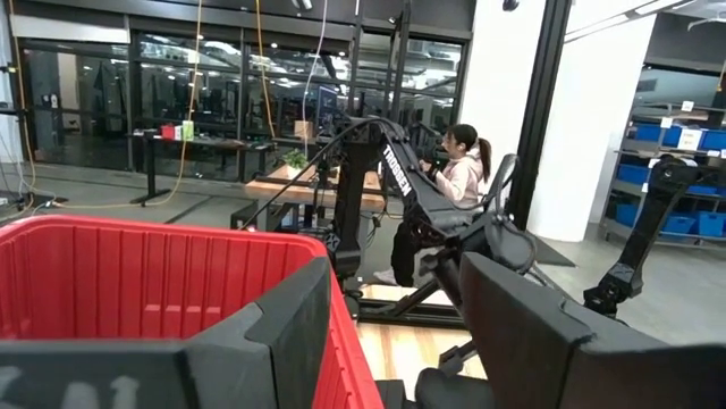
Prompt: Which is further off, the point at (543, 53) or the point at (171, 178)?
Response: point at (171, 178)

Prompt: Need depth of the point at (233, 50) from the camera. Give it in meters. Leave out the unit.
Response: 4.44

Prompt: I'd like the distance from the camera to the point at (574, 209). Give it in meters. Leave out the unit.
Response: 4.75

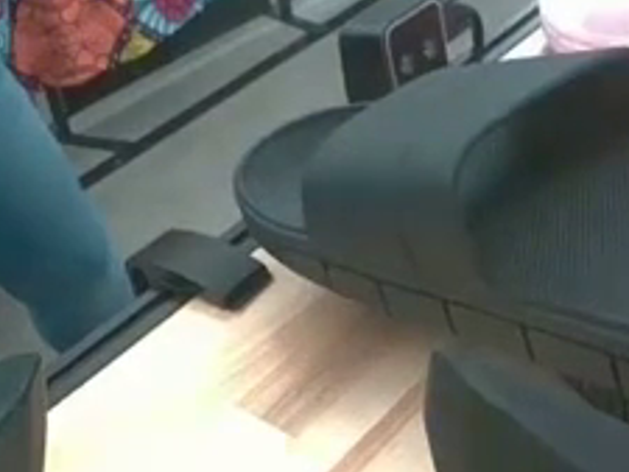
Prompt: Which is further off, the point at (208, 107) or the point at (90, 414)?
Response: point at (208, 107)

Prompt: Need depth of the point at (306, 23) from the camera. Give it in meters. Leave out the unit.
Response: 2.83

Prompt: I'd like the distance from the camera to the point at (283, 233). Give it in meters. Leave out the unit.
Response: 0.31

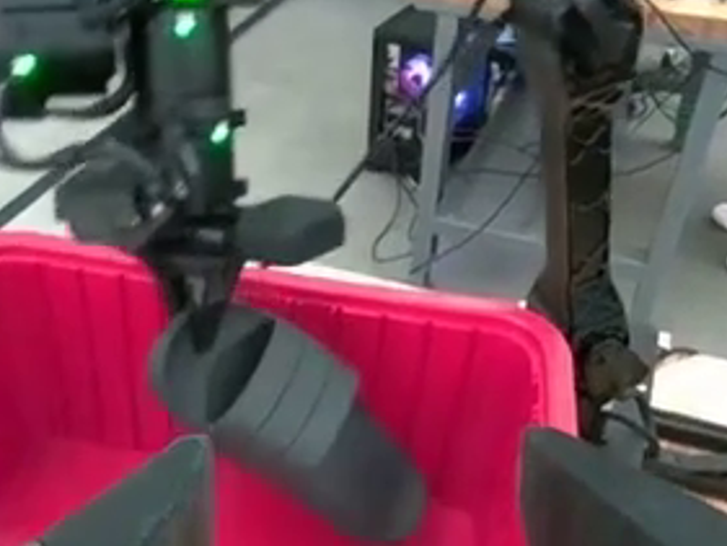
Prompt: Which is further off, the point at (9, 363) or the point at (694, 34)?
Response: point at (694, 34)

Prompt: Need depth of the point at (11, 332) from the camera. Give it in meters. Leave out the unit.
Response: 0.62

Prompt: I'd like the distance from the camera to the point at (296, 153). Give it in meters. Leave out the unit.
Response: 2.87

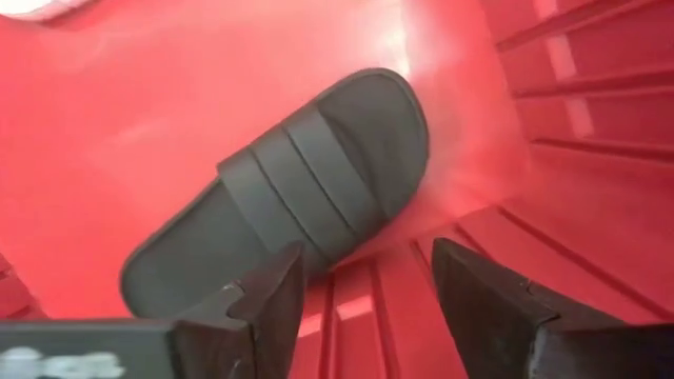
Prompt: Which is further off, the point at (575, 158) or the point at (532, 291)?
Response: point at (575, 158)

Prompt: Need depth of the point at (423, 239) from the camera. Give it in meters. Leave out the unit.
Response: 0.23

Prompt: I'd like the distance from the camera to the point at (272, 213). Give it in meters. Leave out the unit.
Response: 0.18

